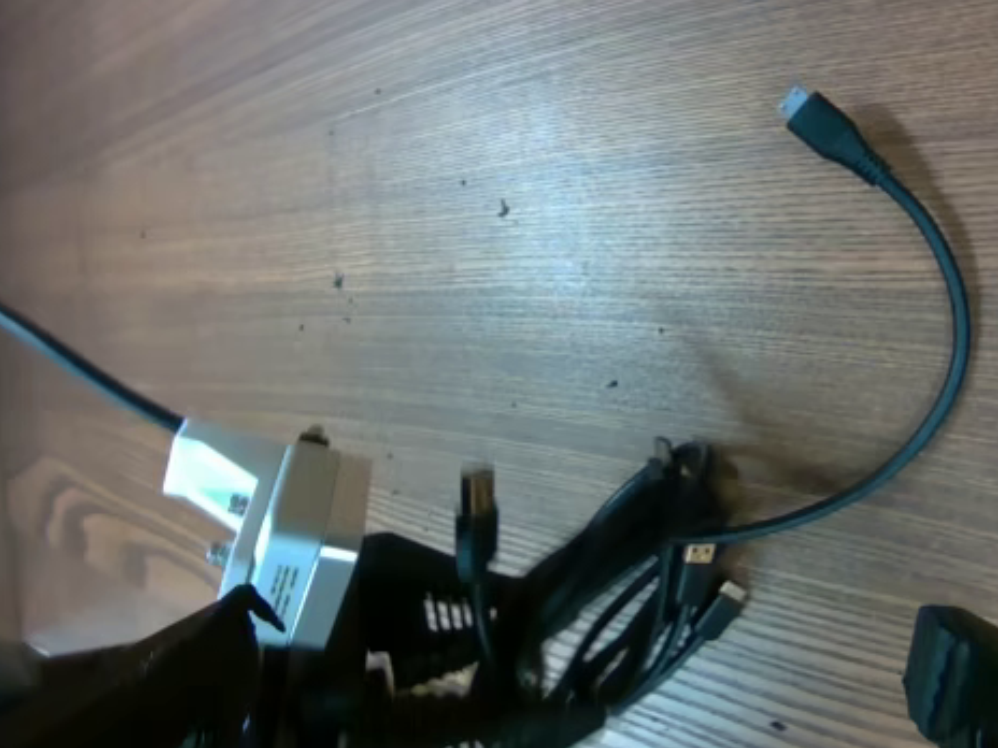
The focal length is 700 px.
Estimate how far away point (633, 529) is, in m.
0.26
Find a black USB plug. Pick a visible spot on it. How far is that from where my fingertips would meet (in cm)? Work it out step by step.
Where the fingertips would meet: at (591, 638), depth ≈ 9.5 cm
Black USB plug: at (822, 125), depth ≈ 25.5 cm
Ahead = object depth - fingertip depth = 25.5 - 9.5 = 16.0 cm
Right of the fingertips ≈ 8.5 cm
Down from the fingertips ≈ -12.9 cm
Straight-line distance = √(ahead² + right² + down²) = √(16.0² + 8.5² + (-12.9)²) = 22.2 cm
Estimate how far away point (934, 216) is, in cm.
24.7
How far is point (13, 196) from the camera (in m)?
0.71
